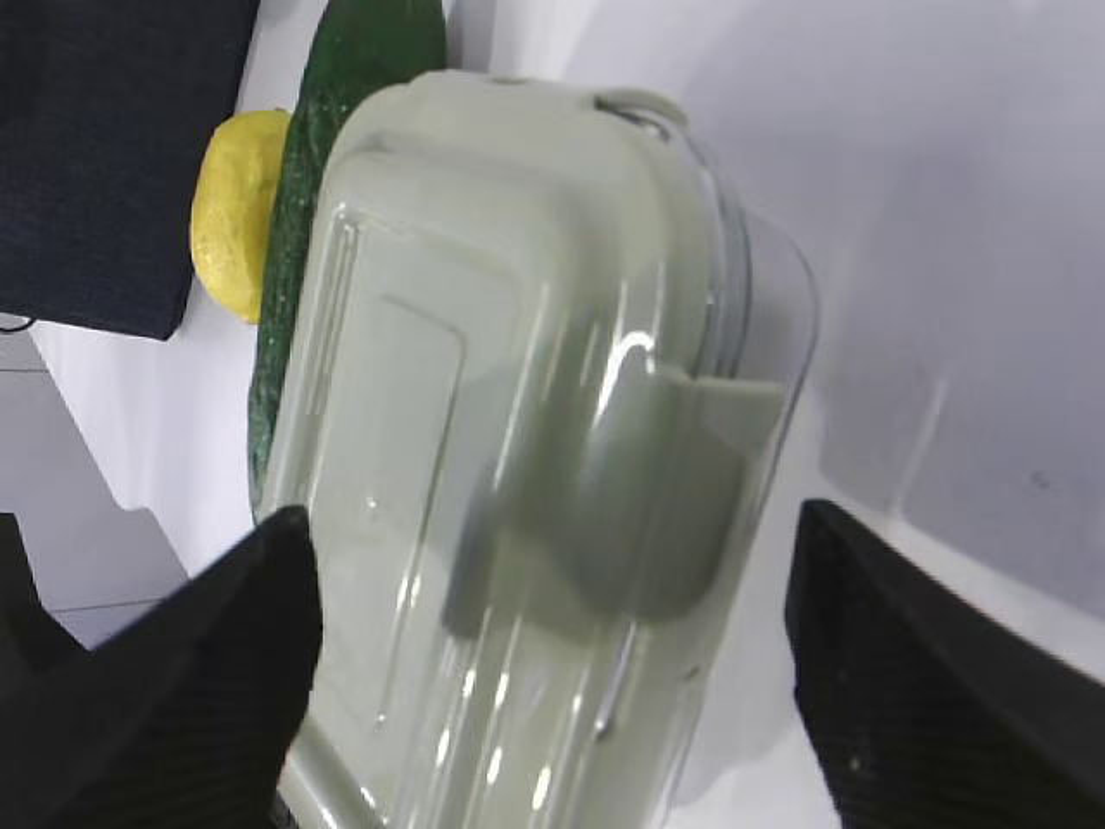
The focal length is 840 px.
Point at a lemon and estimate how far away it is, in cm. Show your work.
Pixel: (239, 173)
Endpoints: (219, 303), (248, 112)
Apparent size = √((248 − 219)² + (303 − 112)²) = 193 px
True size ≈ 6.1 cm
Distance from the camera = focal length × true size / apparent size = 840 × 6.1 / 193 = 26.5 cm
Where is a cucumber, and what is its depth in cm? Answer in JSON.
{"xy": [373, 44], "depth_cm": 22.6}
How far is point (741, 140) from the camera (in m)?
0.167
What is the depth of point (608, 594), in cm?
11.1
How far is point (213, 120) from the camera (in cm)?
36.2
